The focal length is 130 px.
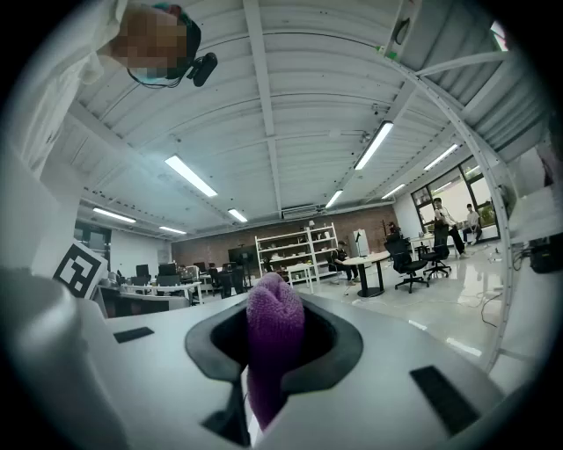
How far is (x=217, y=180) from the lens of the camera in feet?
8.260

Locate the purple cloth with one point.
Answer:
(274, 333)

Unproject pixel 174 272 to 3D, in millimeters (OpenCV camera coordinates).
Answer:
(-2363, 1025, 2460)

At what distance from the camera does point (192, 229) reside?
16.052 feet

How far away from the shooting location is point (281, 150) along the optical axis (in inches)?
81.94

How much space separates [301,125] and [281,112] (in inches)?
14.67

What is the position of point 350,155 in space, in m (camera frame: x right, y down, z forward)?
(1.508, -1.513, 2.376)

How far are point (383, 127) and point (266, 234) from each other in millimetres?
4581

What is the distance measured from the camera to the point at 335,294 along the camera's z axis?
8.675 ft

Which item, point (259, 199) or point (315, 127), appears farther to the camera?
point (259, 199)

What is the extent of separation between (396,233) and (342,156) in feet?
6.581

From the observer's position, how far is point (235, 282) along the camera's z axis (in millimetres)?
2426

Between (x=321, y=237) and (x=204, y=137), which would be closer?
(x=204, y=137)

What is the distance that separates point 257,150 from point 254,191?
1350 millimetres

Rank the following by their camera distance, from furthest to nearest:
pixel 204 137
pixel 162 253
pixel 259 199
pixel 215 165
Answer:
pixel 162 253
pixel 259 199
pixel 215 165
pixel 204 137

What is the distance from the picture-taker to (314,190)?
12.443 ft

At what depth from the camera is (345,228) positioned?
4801 millimetres

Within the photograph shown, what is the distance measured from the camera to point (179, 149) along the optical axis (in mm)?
1516
